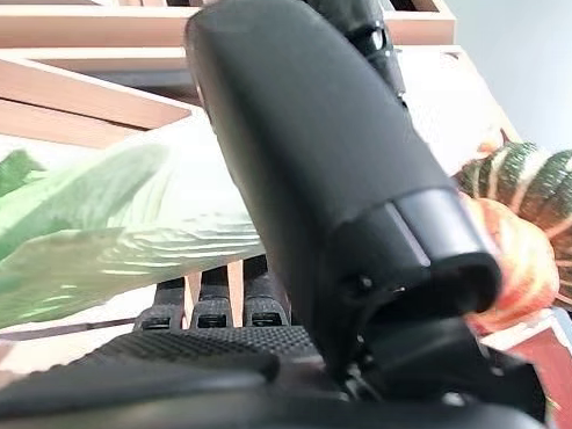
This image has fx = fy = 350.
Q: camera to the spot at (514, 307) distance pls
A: I'd estimate 0.355 m.
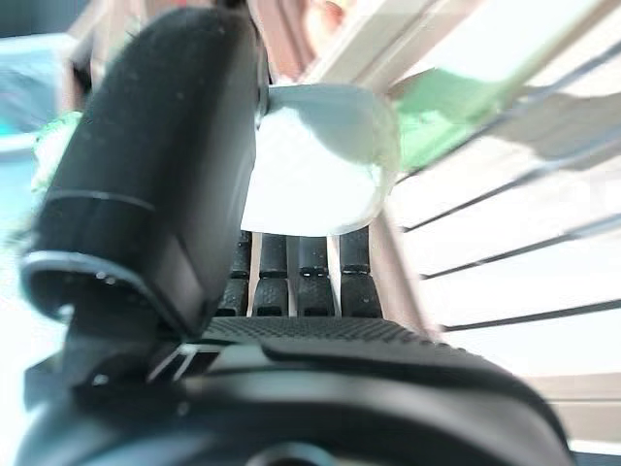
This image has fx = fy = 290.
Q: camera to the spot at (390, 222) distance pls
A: I'd estimate 0.431 m.
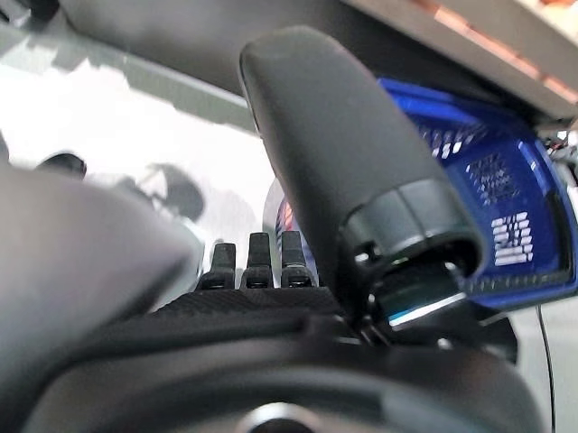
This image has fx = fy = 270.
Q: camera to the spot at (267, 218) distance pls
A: I'd estimate 0.605 m.
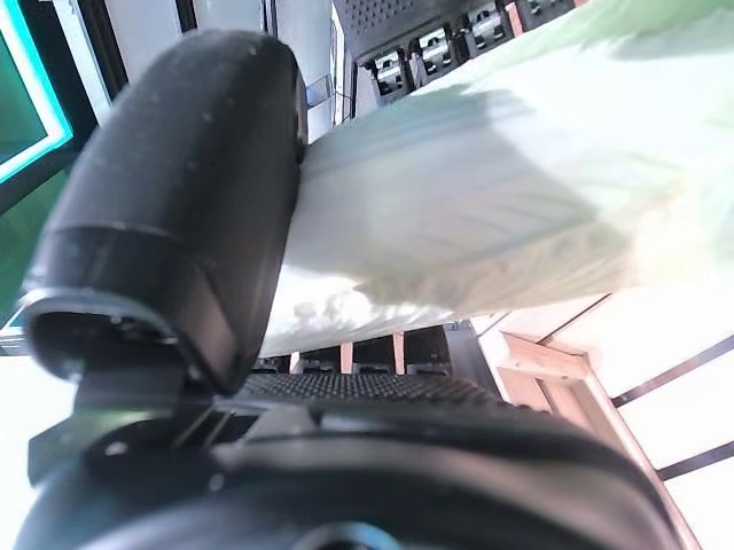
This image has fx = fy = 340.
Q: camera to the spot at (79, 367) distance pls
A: I'd estimate 0.053 m.
